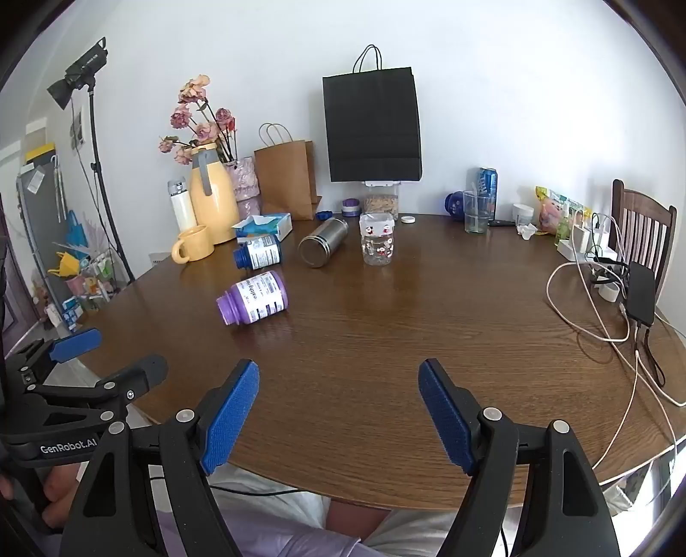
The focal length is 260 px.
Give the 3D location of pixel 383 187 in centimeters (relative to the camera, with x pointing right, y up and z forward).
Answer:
(12.0, 28.8, 69.3)

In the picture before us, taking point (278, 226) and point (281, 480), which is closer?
point (281, 480)

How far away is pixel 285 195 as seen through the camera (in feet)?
2.671

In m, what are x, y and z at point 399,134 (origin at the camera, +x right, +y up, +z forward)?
(0.152, 0.400, 0.578)

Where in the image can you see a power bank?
(641, 294)

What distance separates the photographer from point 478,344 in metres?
0.302

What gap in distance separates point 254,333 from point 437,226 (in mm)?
550

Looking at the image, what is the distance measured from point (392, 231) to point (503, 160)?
51.4 centimetres

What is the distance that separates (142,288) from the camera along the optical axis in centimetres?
54.4

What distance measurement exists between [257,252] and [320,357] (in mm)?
286

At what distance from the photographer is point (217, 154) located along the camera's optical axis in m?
0.646

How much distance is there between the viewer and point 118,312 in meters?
0.456

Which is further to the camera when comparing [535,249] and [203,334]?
[535,249]

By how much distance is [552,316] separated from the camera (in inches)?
12.49

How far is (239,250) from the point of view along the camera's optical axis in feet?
1.679

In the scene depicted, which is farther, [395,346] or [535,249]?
[535,249]

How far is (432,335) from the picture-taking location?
329 millimetres

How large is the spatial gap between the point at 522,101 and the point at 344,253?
0.724 metres
